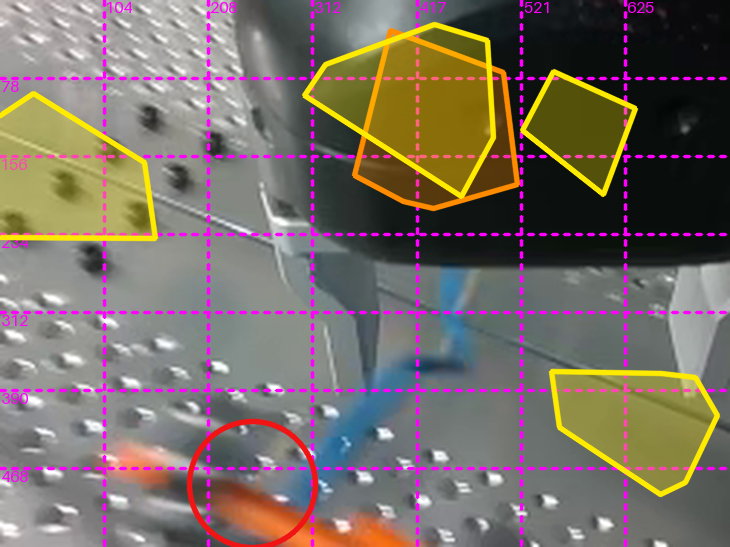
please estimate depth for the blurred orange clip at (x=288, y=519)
261 mm
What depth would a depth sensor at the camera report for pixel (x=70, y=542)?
243 mm
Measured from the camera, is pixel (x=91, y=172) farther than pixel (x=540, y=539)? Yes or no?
Yes
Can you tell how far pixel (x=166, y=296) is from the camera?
320 mm
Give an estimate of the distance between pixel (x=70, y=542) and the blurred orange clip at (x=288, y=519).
58 mm
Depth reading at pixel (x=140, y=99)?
410 mm
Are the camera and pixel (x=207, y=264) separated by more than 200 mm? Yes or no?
Yes
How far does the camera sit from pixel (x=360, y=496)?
272 mm
